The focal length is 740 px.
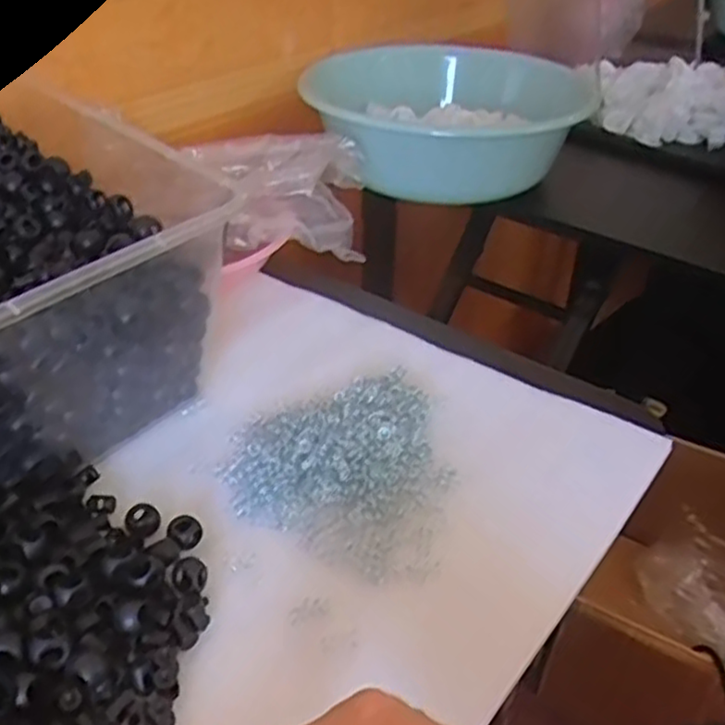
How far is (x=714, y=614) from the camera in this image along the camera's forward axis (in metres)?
0.592

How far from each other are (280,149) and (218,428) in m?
0.286

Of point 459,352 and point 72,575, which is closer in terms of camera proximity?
point 72,575

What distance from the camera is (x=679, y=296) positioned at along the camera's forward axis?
83.9 cm

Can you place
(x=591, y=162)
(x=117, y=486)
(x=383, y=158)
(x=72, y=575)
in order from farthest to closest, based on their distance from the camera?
1. (x=591, y=162)
2. (x=383, y=158)
3. (x=117, y=486)
4. (x=72, y=575)

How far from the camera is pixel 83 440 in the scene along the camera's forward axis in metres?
0.409

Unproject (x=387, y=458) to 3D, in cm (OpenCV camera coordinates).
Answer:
(1.4, 5.3, 41.3)

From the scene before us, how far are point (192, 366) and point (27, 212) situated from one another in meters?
0.142

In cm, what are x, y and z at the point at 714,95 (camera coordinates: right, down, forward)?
(39.6, -30.0, 83.2)

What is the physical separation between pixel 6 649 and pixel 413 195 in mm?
580

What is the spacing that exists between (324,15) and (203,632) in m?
0.643

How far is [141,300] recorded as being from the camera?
15.33 inches

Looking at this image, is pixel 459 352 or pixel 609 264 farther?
pixel 609 264

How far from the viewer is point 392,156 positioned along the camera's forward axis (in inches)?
28.41

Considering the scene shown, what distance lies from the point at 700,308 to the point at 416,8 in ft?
2.021

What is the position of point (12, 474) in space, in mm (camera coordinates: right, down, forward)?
(-180, 58, 380)

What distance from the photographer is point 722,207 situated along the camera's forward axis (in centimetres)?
82.8

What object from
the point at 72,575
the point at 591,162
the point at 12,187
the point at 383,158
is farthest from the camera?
the point at 591,162

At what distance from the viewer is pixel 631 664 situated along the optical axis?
0.546 metres

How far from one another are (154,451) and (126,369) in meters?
0.056

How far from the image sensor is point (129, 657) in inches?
12.67

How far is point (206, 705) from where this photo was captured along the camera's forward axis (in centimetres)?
31.3

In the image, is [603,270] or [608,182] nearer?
[603,270]
